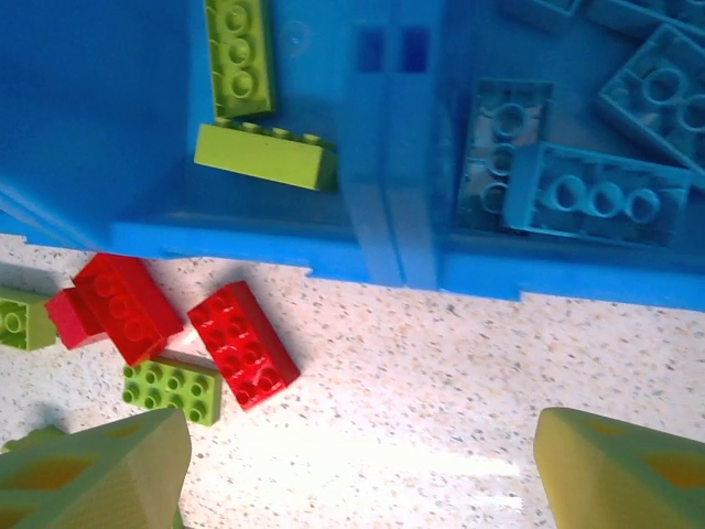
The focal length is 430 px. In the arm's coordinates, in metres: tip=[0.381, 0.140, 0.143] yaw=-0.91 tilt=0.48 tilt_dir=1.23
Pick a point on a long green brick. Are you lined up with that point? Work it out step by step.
Long green brick: at (248, 149)
Where the gripper would land: (428, 320)
Offset right in the image ~ -0.077 m
Offset up in the image ~ 0.083 m
Image right, in the arm's axes = (cos(yaw), sin(yaw)) = (cos(-0.91), sin(-0.91)) = (0.614, -0.790)
Image up, in the arm's axes = (-sin(yaw), cos(yaw)) = (0.790, 0.614)
Move = offset right * image right + offset up * image up = -0.077 * (0.614, -0.790) + 0.083 * (0.790, 0.614) = (0.018, 0.112) m
Target = tip + move = (0.381, 0.140) + (0.018, 0.112) = (0.399, 0.252) m
Distance to move = sqrt(0.018**2 + 0.112**2) = 0.113 m
Lined up (within 0.02 m)? 0.113 >= 0.02, so no
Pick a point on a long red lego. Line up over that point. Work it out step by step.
Long red lego: at (253, 360)
Where the gripper would land: (428, 320)
Offset right in the image ~ -0.088 m
Offset up in the image ~ -0.022 m
Image right, in the arm's axes = (cos(yaw), sin(yaw)) = (cos(-0.91), sin(-0.91)) = (0.614, -0.790)
Image up, in the arm's axes = (-sin(yaw), cos(yaw)) = (0.790, 0.614)
Move = offset right * image right + offset up * image up = -0.088 * (0.614, -0.790) + (-0.022) * (0.790, 0.614) = (-0.071, 0.056) m
Target = tip + move = (0.381, 0.140) + (-0.071, 0.056) = (0.310, 0.196) m
Distance to move = sqrt((-0.071)**2 + 0.056**2) = 0.090 m
Lined up already (within 0.02 m)? 0.090 >= 0.02, so no
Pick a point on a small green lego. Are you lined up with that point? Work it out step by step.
Small green lego: at (236, 22)
Where the gripper would land: (428, 320)
Offset right in the image ~ -0.095 m
Offset up in the image ~ 0.153 m
Image right, in the arm's axes = (cos(yaw), sin(yaw)) = (cos(-0.91), sin(-0.91)) = (0.614, -0.790)
Image up, in the arm's axes = (-sin(yaw), cos(yaw)) = (0.790, 0.614)
Move = offset right * image right + offset up * image up = -0.095 * (0.614, -0.790) + 0.153 * (0.790, 0.614) = (0.063, 0.169) m
Target = tip + move = (0.381, 0.140) + (0.063, 0.169) = (0.444, 0.309) m
Distance to move = sqrt(0.063**2 + 0.169**2) = 0.180 m
Lined up (within 0.02 m)? 0.180 >= 0.02, so no
